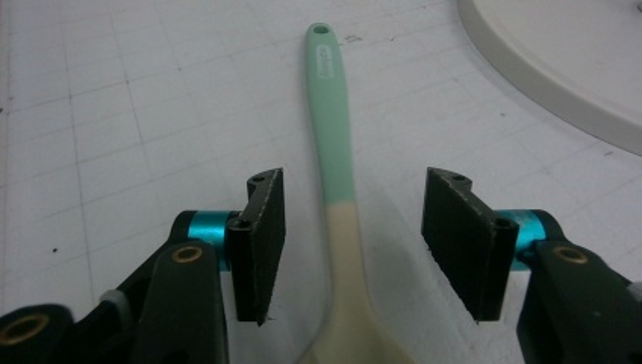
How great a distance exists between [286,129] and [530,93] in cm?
11.7

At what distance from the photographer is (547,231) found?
72 mm

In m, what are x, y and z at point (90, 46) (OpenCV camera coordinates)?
(-0.113, -0.066, 0.160)

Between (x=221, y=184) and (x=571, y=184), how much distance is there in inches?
5.40

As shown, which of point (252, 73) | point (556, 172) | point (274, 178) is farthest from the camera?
point (252, 73)

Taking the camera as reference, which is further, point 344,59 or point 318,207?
point 344,59

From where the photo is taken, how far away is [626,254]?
11.5 cm

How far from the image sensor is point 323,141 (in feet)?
0.432

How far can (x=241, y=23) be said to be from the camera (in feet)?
0.578

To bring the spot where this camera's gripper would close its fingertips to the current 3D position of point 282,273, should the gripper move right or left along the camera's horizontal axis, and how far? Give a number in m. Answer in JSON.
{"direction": "left", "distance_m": 0.021}

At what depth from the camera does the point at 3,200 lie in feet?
0.372

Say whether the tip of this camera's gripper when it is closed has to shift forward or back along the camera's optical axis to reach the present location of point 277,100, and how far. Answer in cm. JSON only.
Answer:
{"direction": "forward", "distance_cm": 3.4}

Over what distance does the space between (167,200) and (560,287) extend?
0.374 ft

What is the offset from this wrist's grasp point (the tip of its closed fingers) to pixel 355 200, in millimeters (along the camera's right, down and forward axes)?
(3, 1, 7)

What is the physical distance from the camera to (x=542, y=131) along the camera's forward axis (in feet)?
0.477

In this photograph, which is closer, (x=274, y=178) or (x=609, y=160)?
(x=274, y=178)

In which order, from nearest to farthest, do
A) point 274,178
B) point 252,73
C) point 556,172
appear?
point 274,178, point 556,172, point 252,73

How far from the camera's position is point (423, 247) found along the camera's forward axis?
0.113 m

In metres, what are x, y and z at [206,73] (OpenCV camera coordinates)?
(-0.053, -0.050, 0.153)

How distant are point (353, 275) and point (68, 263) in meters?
0.090

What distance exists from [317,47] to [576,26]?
14.0 centimetres

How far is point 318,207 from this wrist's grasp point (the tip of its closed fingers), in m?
0.012

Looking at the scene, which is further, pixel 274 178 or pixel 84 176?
pixel 84 176

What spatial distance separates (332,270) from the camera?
0.345 feet

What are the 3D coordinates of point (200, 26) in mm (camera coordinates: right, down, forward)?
(-63, -81, 172)

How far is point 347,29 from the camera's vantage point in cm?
17.8

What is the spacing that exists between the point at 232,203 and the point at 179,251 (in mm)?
52
